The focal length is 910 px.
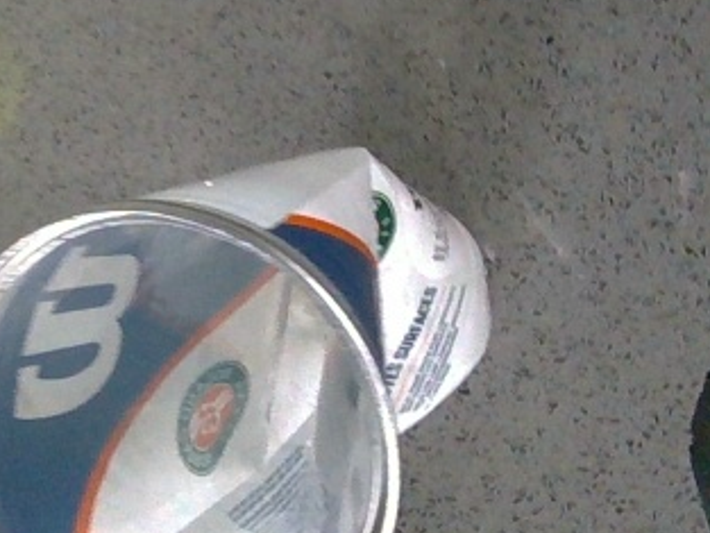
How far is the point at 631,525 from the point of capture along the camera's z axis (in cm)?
32.0

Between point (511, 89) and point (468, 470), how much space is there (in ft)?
0.445

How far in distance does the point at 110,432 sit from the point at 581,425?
21.5 centimetres

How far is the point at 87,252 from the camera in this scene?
13.8 cm

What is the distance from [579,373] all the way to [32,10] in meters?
0.271

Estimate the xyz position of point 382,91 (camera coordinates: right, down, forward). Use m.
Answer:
(0.010, -0.065, 0.338)

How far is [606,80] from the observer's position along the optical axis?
0.315 m

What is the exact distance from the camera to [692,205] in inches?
12.21

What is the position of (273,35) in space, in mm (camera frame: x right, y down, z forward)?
(-32, -91, 350)

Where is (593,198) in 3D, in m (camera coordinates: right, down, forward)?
(0.079, -0.023, 0.318)

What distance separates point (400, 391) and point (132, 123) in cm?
18.0

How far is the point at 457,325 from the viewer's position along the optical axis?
0.284 m

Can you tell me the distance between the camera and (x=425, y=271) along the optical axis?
0.251 meters

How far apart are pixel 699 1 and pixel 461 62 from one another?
78 millimetres

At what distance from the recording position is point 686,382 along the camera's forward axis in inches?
12.32

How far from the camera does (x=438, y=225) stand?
276 mm

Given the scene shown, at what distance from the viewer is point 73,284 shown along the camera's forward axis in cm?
13.8
